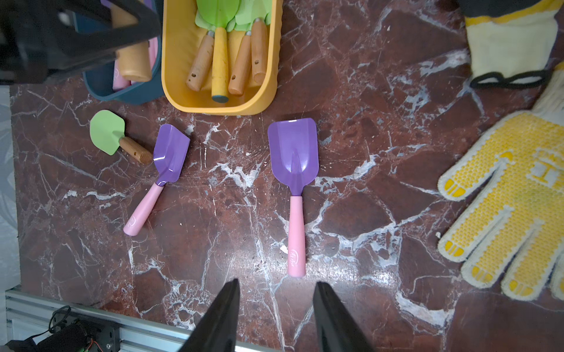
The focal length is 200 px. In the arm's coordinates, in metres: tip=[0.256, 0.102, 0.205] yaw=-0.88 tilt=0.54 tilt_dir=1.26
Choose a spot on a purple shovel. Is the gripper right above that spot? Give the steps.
Purple shovel: at (292, 136)
Spot straight below the gripper: (319, 212)
Error right in the picture ≈ -0.036 m
Error up in the picture ≈ 0.101 m
Picture right, in the arm's axes = (cos(yaw), sin(yaw)) = (cos(-0.88), sin(-0.88)) = (0.637, -0.771)
Picture up, in the arm's axes = (-sin(yaw), cos(yaw)) = (0.771, 0.637)
Move = error right · picture right + error up · picture up = -0.036 · (0.637, -0.771) + 0.101 · (0.771, 0.637) = (0.055, 0.092) m
New position = tip + move = (0.256, 0.102) + (0.055, 0.092) = (0.311, 0.194) m
Distance to move = √(0.055² + 0.092²) = 0.107 m
Lined up (within 0.02 m)? 0.107 ≥ 0.02, so no
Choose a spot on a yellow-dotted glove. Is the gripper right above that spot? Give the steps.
Yellow-dotted glove: at (510, 224)
Spot straight below the gripper: (319, 212)
Error right in the picture ≈ 0.208 m
Error up in the picture ≈ 0.002 m
Picture right, in the arm's axes = (cos(yaw), sin(yaw)) = (cos(-0.88), sin(-0.88)) = (0.637, -0.771)
Picture up, in the arm's axes = (-sin(yaw), cos(yaw)) = (0.771, 0.637)
Move = error right · picture right + error up · picture up = 0.208 · (0.637, -0.771) + 0.002 · (0.771, 0.637) = (0.134, -0.159) m
New position = tip + move = (0.256, 0.102) + (0.134, -0.159) = (0.390, -0.057) m
Distance to move = √(0.134² + (-0.159)²) = 0.208 m
Lined up (within 0.02 m)? 0.208 ≥ 0.02, so no
